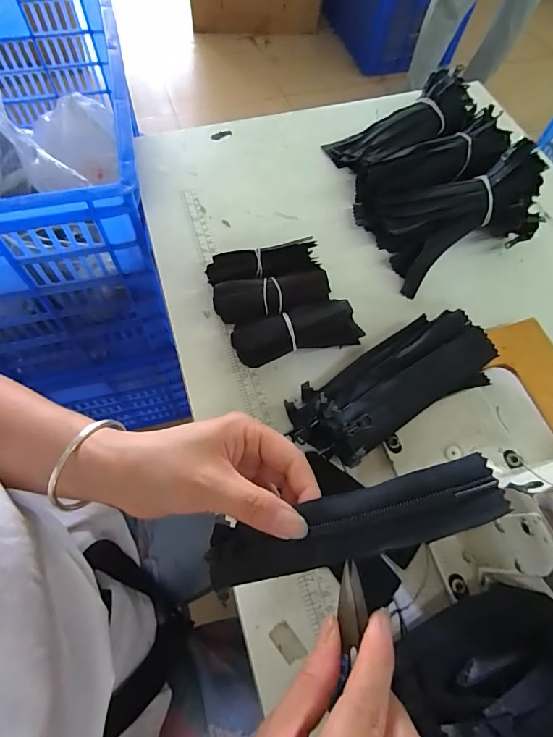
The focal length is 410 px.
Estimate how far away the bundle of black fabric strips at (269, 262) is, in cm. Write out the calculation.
Edges: (205, 272), (312, 255)
Real span ~ 11.7 cm
Span in the image = sqrt((312 - 205)**2 + (272 - 255)**2) = 108 px
Distance from the camera = focal length * real span / span in the image = 410 * 11.7 / 108 = 44.4 cm
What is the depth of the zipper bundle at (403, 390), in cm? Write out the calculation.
Edges: (300, 444), (483, 330)
Real span ~ 19.6 cm
Span in the image = sqrt((483 - 300)**2 + (444 - 330)**2) = 216 px
Distance from the camera = focal length * real span / span in the image = 410 * 19.6 / 216 = 37.2 cm
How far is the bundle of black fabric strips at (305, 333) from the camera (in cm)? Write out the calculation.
Edges: (232, 348), (354, 320)
Real span ~ 12.4 cm
Span in the image = sqrt((354 - 232)**2 + (348 - 320)**2) = 125 px
Distance from the camera = focal length * real span / span in the image = 410 * 12.4 / 125 = 40.7 cm
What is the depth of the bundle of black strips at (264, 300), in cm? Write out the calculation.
Edges: (213, 307), (328, 282)
Real span ~ 12.2 cm
Span in the image = sqrt((328 - 213)**2 + (307 - 282)**2) = 118 px
Distance from the camera = focal length * real span / span in the image = 410 * 12.2 / 118 = 42.4 cm
